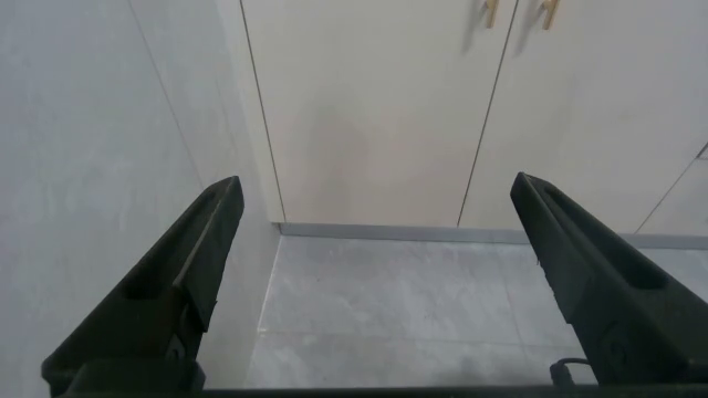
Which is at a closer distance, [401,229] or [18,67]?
[18,67]

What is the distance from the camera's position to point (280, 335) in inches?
29.98

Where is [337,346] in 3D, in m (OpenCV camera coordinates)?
(-0.027, 0.294, 0.745)

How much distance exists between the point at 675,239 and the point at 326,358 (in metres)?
0.924

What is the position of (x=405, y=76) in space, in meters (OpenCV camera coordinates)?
(0.090, -0.212, 0.593)

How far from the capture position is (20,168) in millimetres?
238

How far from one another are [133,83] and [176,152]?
0.101 meters

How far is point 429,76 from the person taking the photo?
0.592 m

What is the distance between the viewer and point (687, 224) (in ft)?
2.664

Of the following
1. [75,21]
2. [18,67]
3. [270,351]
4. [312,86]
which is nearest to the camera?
[18,67]

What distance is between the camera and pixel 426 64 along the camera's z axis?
0.578 m

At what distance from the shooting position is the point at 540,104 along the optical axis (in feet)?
2.024

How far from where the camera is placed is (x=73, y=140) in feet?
0.921

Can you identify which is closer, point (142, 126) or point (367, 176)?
point (142, 126)

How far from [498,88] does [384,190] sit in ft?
0.960

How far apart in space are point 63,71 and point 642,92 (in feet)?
2.584

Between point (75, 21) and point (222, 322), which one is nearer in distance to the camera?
point (75, 21)

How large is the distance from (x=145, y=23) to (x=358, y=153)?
41.2 cm

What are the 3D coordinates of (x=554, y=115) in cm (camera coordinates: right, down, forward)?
(36.2, -15.9, 63.0)

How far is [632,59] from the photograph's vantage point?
558mm

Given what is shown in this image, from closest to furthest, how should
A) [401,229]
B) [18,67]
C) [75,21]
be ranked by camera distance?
[18,67] → [75,21] → [401,229]

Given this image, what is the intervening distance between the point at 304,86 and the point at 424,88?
0.665 ft

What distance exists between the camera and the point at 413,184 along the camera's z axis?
2.461 feet
